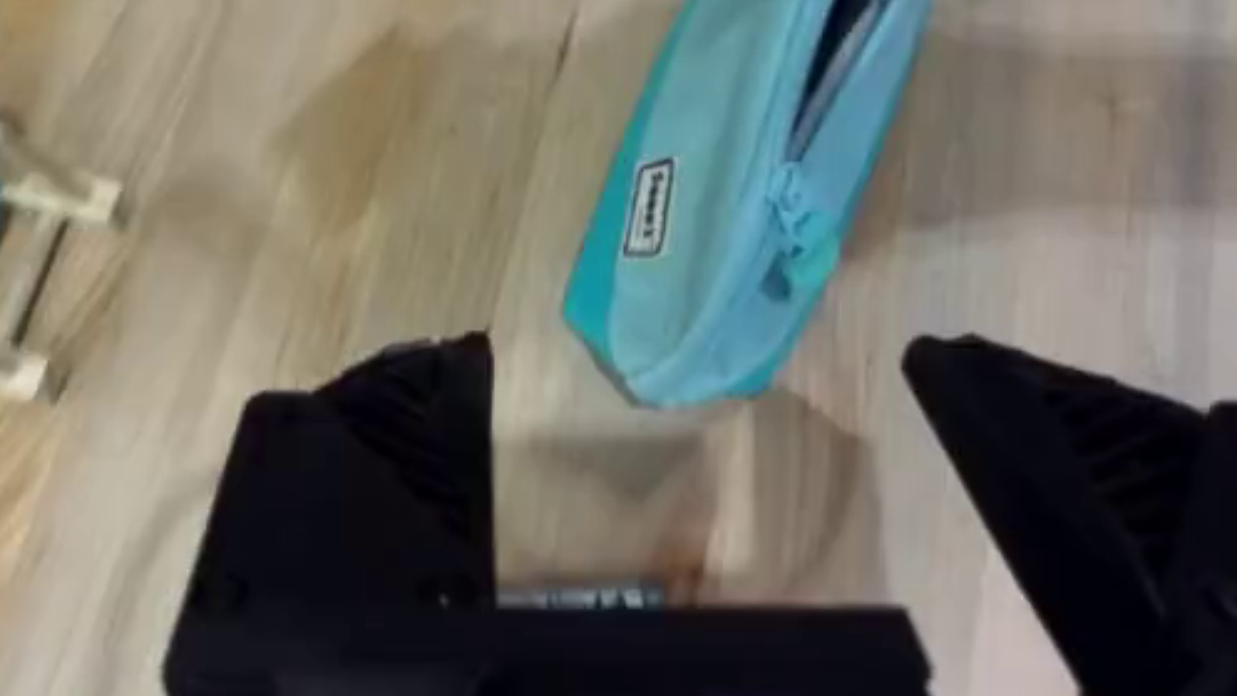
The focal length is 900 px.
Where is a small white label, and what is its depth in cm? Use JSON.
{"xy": [657, 177], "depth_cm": 29.4}
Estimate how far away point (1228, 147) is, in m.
0.342
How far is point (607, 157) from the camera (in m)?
0.344
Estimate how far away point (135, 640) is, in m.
0.304
